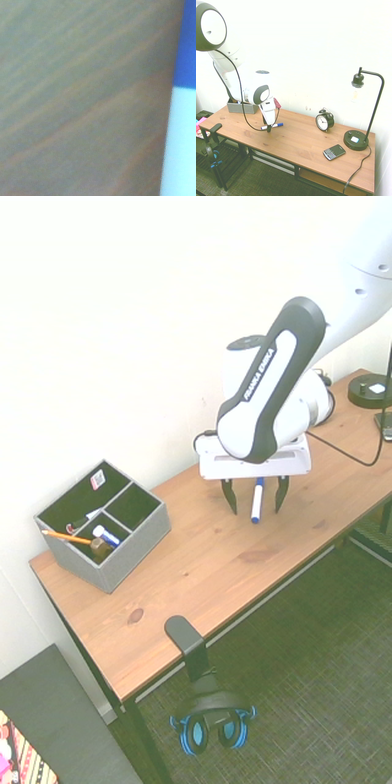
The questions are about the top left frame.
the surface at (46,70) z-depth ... 14.4 cm
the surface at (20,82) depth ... 14.3 cm
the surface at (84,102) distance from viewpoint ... 14.5 cm
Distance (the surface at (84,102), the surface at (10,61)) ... 2.0 cm
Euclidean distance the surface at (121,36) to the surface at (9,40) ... 2.7 cm
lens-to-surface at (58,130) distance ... 14.5 cm
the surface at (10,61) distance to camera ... 14.3 cm
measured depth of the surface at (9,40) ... 14.2 cm
